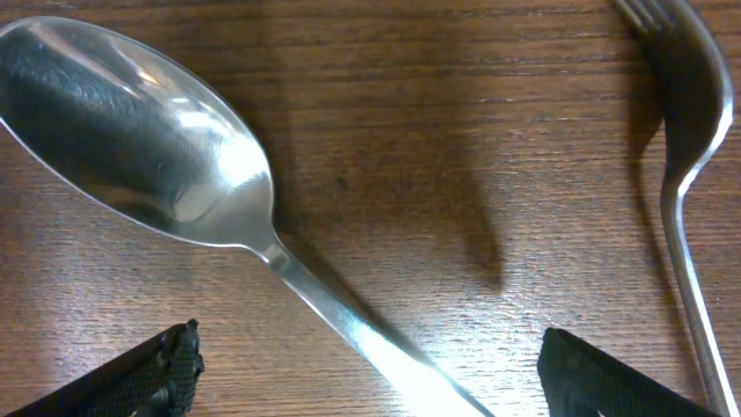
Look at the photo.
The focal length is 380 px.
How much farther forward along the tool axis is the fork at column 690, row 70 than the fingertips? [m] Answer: 0.031 m.
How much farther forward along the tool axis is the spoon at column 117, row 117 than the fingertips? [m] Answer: 0.020 m.
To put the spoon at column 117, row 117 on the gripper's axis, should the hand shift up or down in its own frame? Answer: Up.
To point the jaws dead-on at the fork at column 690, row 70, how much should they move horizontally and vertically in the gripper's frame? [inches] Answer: Right 3.3 in, then up 2.5 in.
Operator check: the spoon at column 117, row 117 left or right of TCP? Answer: Left.
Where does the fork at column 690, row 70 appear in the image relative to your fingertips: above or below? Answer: Above.
